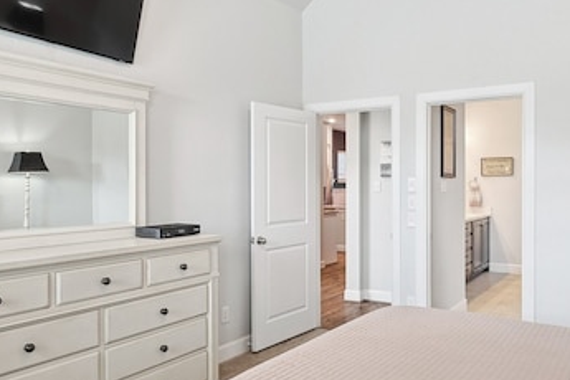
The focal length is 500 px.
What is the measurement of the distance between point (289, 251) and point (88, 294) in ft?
6.28

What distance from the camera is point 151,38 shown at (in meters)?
3.30

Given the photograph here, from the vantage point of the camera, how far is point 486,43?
3564mm

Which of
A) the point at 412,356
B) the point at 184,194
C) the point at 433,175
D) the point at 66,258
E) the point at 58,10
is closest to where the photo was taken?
the point at 412,356

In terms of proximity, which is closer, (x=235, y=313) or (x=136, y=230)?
(x=136, y=230)

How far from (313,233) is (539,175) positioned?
1.91 m

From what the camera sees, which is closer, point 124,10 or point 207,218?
point 124,10

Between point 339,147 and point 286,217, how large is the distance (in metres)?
5.52

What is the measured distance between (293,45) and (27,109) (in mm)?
2356

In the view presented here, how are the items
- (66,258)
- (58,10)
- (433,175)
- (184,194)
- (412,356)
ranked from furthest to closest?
(433,175)
(184,194)
(58,10)
(66,258)
(412,356)

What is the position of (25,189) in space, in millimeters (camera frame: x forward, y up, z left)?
(2683, 5, 1262)

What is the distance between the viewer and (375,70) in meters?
4.10

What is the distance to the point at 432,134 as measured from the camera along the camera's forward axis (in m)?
4.03

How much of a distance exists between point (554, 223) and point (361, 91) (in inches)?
73.6

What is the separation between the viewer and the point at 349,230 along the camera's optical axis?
5.55 m

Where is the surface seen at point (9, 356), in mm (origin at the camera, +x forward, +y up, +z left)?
(2186, -668, 1089)

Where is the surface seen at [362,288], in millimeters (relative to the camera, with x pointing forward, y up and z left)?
(5483, -1091, -883)

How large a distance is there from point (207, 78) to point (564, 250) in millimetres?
2789

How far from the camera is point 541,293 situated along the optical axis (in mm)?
3321

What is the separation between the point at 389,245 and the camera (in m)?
5.34

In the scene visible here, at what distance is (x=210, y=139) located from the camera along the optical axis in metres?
3.69

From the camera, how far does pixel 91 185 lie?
9.74 ft

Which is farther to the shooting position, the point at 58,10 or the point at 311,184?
the point at 311,184
